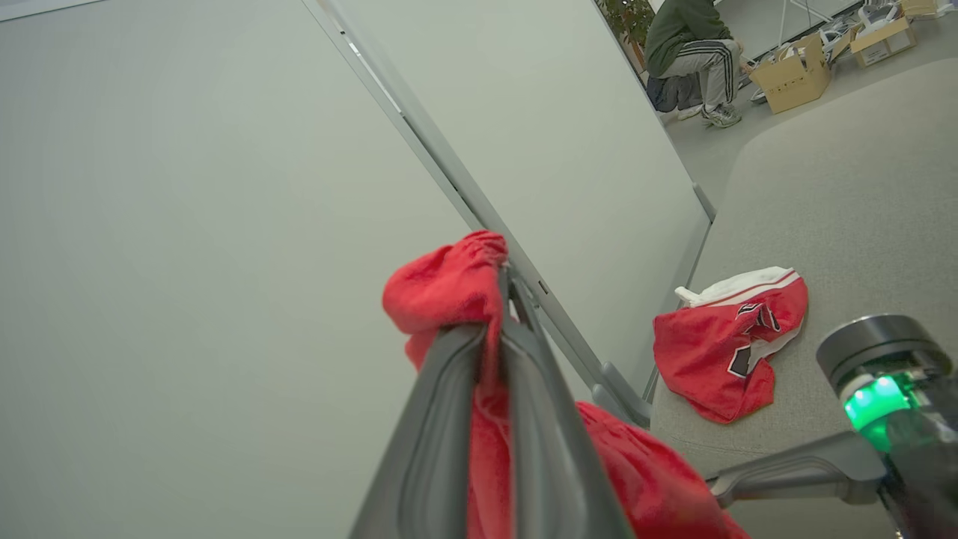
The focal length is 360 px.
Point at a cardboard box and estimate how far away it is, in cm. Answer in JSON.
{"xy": [792, 75], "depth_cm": 194.8}
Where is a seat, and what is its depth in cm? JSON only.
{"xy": [846, 186], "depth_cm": 61.7}
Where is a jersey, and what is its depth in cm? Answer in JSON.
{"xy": [726, 351], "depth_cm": 44.8}
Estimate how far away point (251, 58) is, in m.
0.50
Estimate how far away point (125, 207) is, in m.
0.39
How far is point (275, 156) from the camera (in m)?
0.49
